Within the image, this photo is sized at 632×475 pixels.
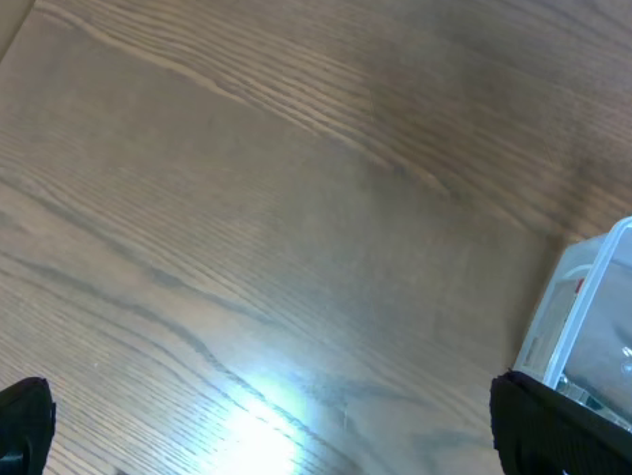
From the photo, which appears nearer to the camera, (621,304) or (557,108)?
(621,304)

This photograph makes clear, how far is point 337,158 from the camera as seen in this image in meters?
0.441

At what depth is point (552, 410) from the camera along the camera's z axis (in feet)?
0.256

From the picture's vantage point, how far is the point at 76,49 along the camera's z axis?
47.8cm

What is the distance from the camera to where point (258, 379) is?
417 millimetres

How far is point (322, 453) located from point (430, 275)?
0.192m

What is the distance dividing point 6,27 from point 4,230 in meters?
0.236

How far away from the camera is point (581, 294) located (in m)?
0.315

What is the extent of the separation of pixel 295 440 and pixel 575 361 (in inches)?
10.19

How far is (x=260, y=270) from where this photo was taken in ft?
1.412

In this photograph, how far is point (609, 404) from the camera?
39.4 centimetres

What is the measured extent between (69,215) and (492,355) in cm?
44.2

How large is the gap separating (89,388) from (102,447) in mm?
58

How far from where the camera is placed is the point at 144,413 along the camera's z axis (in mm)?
420

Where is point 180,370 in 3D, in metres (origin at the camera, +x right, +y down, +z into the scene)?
(-0.133, 0.130, 0.423)

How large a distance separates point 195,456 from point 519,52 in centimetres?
50.2

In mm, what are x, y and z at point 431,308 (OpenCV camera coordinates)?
(106, 65, 415)

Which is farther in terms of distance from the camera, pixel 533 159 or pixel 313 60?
pixel 313 60

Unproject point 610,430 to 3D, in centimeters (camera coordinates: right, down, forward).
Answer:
(4.5, 3.0, 7.1)

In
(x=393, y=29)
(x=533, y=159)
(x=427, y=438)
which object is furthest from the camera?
(x=393, y=29)

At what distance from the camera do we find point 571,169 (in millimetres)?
425

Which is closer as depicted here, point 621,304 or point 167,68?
point 621,304

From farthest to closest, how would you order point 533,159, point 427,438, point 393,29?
point 393,29 > point 533,159 > point 427,438
